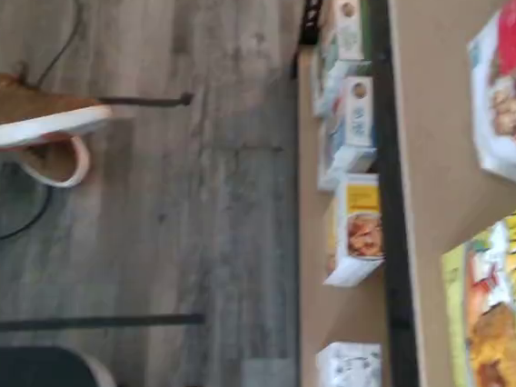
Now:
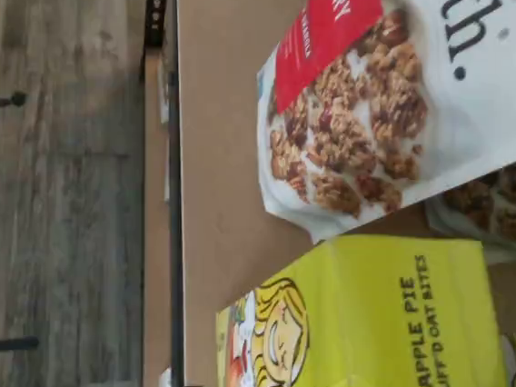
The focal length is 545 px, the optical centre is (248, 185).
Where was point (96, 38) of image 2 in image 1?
[252, 40]
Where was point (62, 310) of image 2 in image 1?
[225, 288]
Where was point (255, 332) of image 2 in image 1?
[509, 251]
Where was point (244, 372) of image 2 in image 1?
[494, 288]
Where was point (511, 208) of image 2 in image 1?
out of view
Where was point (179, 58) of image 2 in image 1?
[393, 35]
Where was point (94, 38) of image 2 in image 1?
[250, 40]
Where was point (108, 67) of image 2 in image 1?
[262, 67]
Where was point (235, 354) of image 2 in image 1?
[478, 278]
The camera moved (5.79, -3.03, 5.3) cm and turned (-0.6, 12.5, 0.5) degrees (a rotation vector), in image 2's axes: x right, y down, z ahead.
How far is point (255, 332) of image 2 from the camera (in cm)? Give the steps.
Same point in image 1: (509, 251)
Lens distortion: small
Corrected for the turn = (509, 251) rotated by (0.6, -12.5, -0.5) degrees = (375, 239)
Disparity in x = 375 - 255 = 120 px
Pixels from centre = 375 - 248 = 127 px
Depth = (focal length × move right - pixels from centre × move ahead) / disparity = (545 × 5.79 - 127 × 5.3) / 120 = (3155.55 - 673.1) / 120 = 2482.45 / 120 = 20.7 cm
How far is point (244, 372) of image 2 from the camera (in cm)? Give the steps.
Same point in image 1: (494, 288)
Lens distortion: small
Corrected for the turn = (494, 288) rotated by (0.6, -12.5, -0.5) degrees = (362, 274)
Disparity in x = 362 - 244 = 118 px
Pixels from centre = 362 - 248 = 114 px
Depth = (focal length × move right - pixels from centre × move ahead) / disparity = (545 × 5.79 - 114 × 5.3) / 118 = (3155.55 - 604.2) / 118 = 2551.35 / 118 = 21.6 cm
